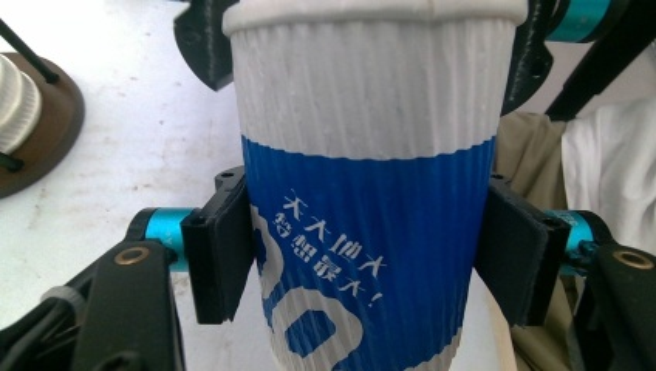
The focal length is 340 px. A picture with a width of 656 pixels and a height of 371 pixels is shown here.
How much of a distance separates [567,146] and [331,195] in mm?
332

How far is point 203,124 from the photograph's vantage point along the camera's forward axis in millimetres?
224

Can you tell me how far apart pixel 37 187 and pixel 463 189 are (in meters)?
0.246

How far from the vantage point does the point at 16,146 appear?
19.7 cm

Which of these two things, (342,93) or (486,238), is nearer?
(342,93)

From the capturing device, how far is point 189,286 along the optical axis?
18.5 cm

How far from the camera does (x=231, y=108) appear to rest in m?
0.229

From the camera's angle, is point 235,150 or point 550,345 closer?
point 235,150

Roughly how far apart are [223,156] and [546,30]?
18.2 cm

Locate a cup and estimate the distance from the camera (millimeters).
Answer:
[364,116], 59 millimeters

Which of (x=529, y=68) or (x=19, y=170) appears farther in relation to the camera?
(x=19, y=170)

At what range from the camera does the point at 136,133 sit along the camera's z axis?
0.220 meters

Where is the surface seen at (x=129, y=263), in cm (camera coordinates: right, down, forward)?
(-3.6, 1.4, 6.0)

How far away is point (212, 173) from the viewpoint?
21.0cm

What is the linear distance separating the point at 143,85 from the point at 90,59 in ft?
0.158

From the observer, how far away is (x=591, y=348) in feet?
0.204

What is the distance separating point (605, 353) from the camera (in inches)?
2.37

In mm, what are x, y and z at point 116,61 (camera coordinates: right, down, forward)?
(-154, -90, 242)
